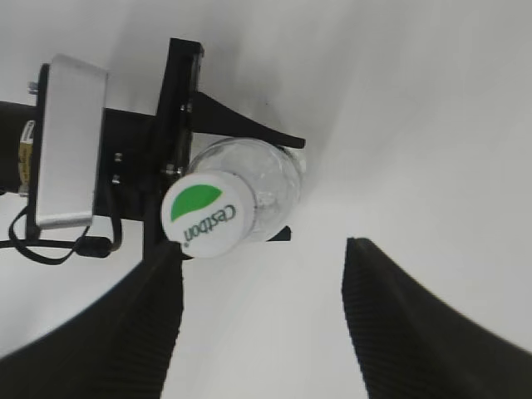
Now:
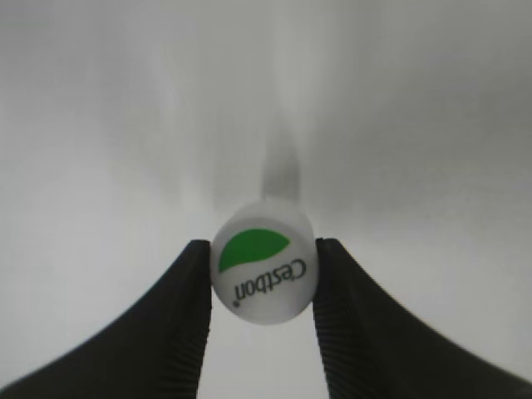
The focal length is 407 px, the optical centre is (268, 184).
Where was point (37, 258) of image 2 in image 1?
hidden
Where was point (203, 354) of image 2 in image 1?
on the gripper
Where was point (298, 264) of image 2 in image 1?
moved
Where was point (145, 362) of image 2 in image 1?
on the gripper
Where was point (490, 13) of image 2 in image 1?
out of view
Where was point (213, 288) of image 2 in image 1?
on the gripper
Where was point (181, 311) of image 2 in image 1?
on the gripper
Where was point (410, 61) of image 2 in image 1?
out of view
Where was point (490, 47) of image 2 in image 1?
out of view
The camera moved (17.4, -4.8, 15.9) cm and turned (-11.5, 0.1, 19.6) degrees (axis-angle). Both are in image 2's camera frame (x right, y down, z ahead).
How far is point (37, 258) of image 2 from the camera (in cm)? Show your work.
Same point in image 1: hidden, so can't triangulate
Estimated depth ≈ 16.8 cm
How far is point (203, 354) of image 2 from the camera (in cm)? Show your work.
Same point in image 1: it moves with the camera, so can't triangulate
Estimated depth ≈ 10.6 cm
